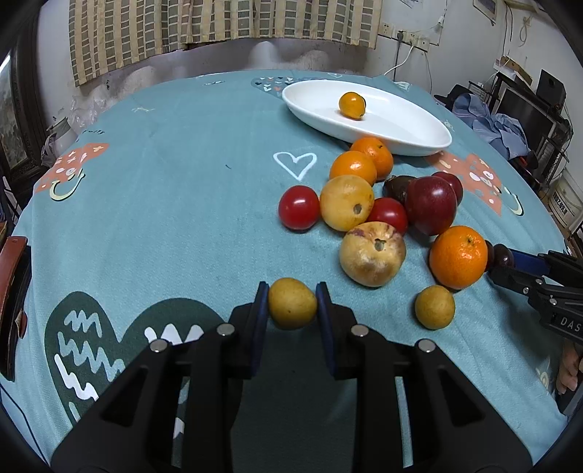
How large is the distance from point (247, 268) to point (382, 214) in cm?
9.7

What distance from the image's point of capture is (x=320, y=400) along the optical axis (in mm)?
88

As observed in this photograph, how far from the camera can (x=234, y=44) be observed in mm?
718

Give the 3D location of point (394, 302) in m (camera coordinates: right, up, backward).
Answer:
(0.065, -0.045, -0.125)

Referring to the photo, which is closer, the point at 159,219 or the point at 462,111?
the point at 159,219

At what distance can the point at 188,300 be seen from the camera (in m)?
0.12

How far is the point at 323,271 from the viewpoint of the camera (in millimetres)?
138

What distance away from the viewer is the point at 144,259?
13.2cm

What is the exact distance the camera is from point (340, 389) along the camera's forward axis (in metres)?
0.09

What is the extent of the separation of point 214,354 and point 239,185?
0.15 m

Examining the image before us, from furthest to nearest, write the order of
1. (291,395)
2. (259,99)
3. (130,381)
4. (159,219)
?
(259,99) > (159,219) > (291,395) > (130,381)

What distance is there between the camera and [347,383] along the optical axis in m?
0.09

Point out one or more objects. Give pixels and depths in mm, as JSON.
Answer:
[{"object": "small yellow fruit", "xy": [292, 309], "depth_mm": 102}, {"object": "blotchy yellow apple", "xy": [372, 253], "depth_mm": 120}]

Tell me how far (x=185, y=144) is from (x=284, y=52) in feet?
3.04

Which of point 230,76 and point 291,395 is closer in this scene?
point 291,395

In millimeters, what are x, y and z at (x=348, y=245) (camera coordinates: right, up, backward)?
(33, -9, -126)

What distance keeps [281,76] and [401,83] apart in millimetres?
417

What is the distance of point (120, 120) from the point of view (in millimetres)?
284
